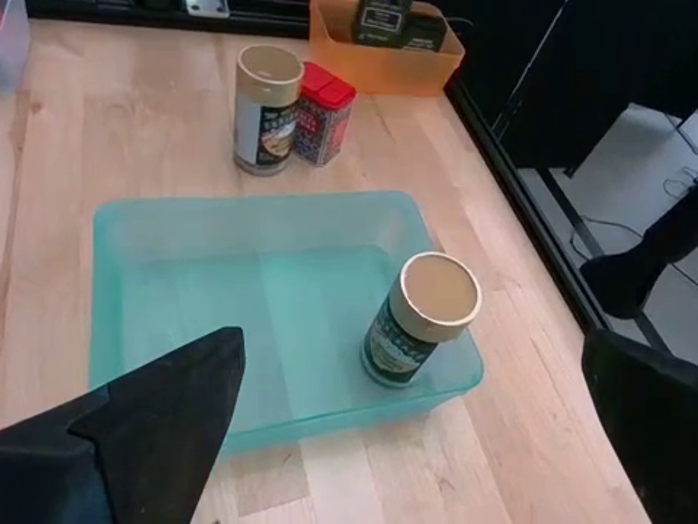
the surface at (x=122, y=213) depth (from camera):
0.348 m
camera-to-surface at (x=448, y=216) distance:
0.512 m
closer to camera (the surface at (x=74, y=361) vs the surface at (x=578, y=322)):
The surface at (x=74, y=361)
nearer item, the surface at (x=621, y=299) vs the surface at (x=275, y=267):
The surface at (x=275, y=267)
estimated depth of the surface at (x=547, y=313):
0.463 m
